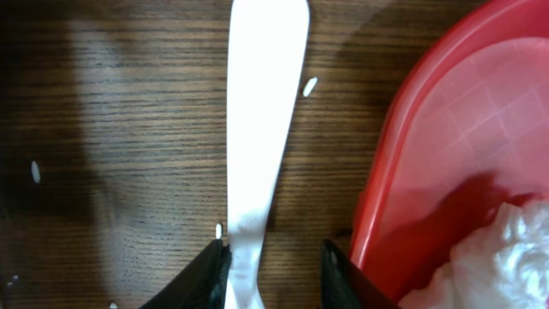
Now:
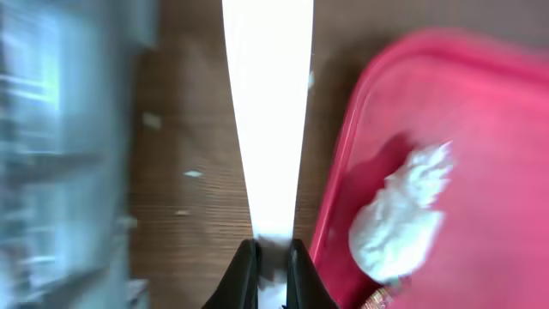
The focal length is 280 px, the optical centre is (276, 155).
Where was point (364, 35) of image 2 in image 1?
out of view
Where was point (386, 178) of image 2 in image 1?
[448, 251]
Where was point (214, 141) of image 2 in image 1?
[141, 196]
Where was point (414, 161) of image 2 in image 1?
[508, 228]
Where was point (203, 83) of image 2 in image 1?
[105, 99]
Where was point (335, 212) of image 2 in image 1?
hidden
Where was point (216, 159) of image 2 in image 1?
[149, 224]
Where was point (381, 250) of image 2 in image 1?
out of view
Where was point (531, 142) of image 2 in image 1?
out of view
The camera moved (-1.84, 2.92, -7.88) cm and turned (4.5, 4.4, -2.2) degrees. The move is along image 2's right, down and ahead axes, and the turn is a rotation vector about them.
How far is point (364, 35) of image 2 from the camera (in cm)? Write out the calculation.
Same point in image 1: out of view, so can't triangulate
Estimated depth ~ 16.9 cm
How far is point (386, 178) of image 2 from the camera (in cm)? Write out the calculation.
Same point in image 1: (448, 251)
Lens distortion: small
Corrected for the turn = (448, 251) rotated by (-4.5, -4.4, 2.2) degrees = (420, 278)
Parallax in y = 278 - 178 = 100 px
Pixels from centre = 278 - 155 = 123 px
Depth = (focal length * move down - pixels from centre * move ahead) / parallax = (280 * 2.92 - 123 * (-7.88)) / 100 = (817.6 - (-969.24)) / 100 = 1786.84 / 100 = 17.9 cm
